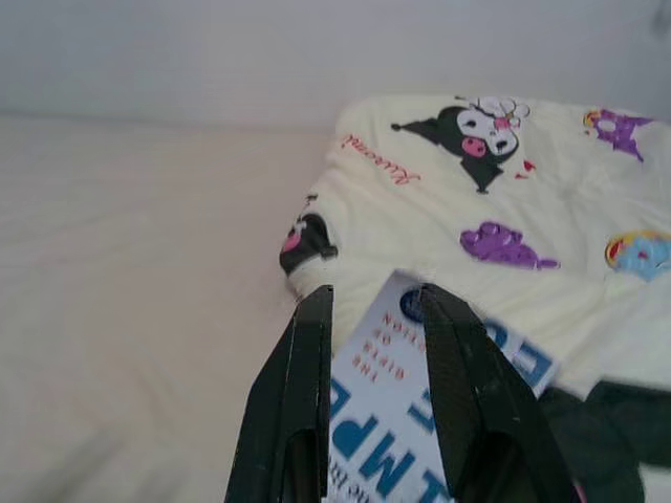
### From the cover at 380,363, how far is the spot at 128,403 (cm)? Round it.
~26 cm

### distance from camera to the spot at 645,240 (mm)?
~527 mm

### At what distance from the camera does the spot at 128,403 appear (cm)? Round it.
~42 cm

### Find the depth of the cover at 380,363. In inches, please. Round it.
~14 in

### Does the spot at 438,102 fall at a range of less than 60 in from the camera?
yes

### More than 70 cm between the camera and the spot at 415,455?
no

